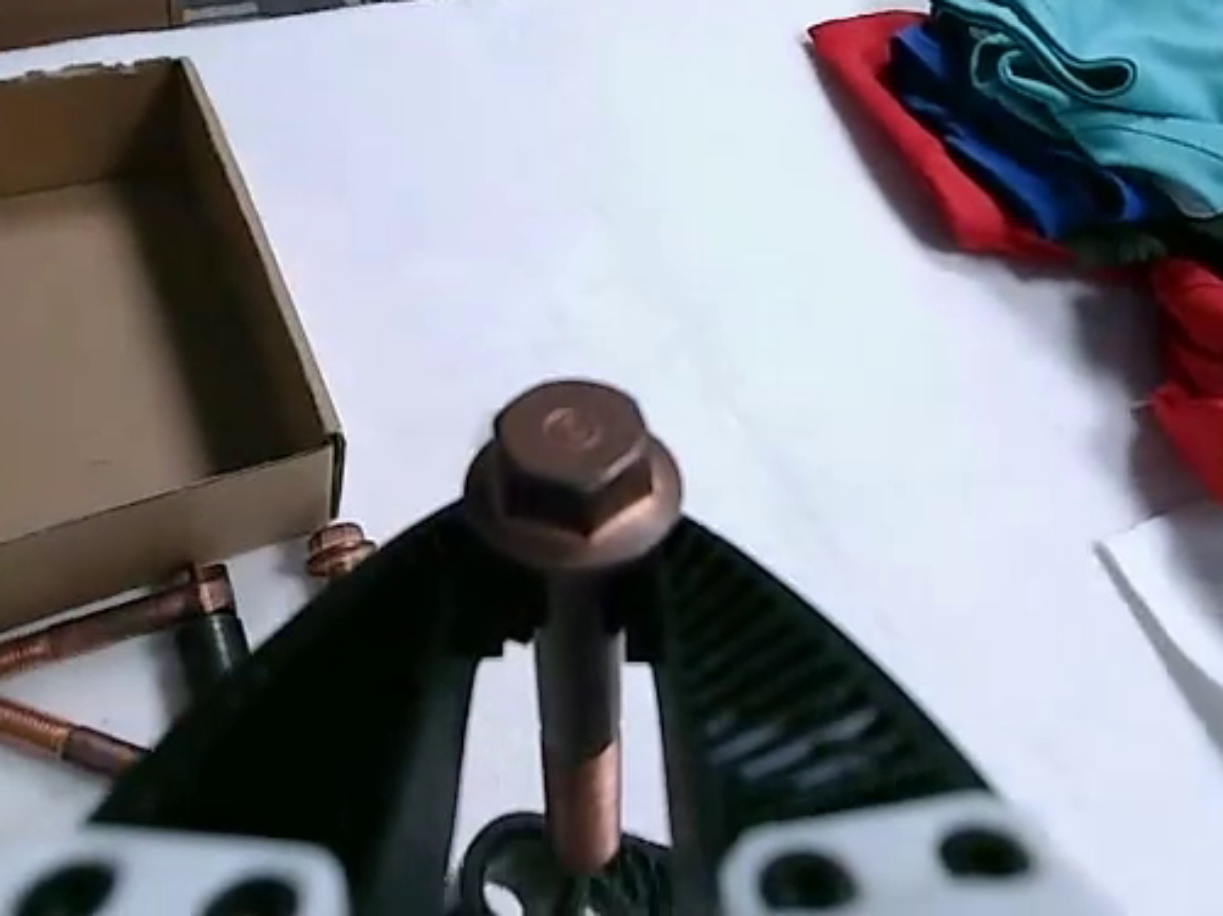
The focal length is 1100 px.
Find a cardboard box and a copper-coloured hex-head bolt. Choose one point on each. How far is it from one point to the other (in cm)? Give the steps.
Cardboard box: at (86, 409), depth ~ 33.6 cm
Copper-coloured hex-head bolt: at (340, 543), depth ~ 32.0 cm
Offset in the image plane ~ 8.9 cm
Depth offset = 33.6 - 32.0 = 1.6 cm
Distance = sqrt(offset in the image plane**2 + depth offset**2) = sqrt(8.9**2 + 1.6**2) = 9.0 cm
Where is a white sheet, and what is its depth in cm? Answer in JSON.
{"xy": [606, 181], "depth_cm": 44.7}
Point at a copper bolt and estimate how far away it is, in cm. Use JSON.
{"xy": [206, 592], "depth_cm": 29.9}
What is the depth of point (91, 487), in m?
0.323
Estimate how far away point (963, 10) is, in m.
0.505
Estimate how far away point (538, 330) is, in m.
0.397
